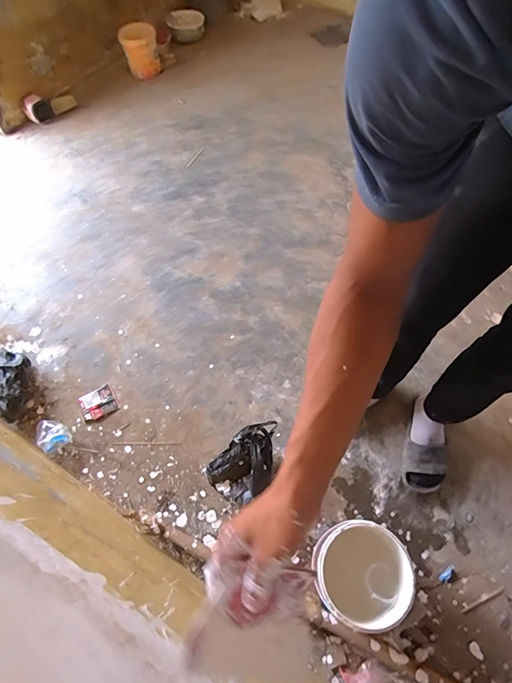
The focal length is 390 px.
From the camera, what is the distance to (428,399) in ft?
3.180

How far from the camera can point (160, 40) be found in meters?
1.834

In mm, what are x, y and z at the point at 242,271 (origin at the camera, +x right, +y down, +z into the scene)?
(-47, -234, 1302)

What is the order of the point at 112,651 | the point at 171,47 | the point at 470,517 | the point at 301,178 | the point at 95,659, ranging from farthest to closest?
the point at 171,47
the point at 301,178
the point at 470,517
the point at 112,651
the point at 95,659

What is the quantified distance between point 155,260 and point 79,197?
0.428 m

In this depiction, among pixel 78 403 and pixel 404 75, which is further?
pixel 78 403

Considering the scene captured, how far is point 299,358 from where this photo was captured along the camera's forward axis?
3.793 feet

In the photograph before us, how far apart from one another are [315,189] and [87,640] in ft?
4.838

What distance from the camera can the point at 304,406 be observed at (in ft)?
1.304

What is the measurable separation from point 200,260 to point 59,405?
2.061ft

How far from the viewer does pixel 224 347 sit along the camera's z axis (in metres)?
1.170

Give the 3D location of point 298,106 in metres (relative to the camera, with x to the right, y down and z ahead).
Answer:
(0.193, -1.060, 1.744)

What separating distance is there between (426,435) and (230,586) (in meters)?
0.749

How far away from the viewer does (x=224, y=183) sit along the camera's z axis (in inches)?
58.90

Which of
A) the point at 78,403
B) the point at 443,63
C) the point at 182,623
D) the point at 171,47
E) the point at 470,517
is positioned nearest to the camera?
the point at 443,63

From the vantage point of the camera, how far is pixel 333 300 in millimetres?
400

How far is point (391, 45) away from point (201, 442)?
0.964 meters

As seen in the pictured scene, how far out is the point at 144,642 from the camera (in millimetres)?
419

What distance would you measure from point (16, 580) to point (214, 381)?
78.4 centimetres

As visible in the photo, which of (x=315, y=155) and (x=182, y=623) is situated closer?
(x=182, y=623)

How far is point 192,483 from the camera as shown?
0.998 meters

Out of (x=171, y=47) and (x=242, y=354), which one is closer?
(x=242, y=354)

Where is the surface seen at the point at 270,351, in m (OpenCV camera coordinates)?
(0.044, 0.029, 1.188)
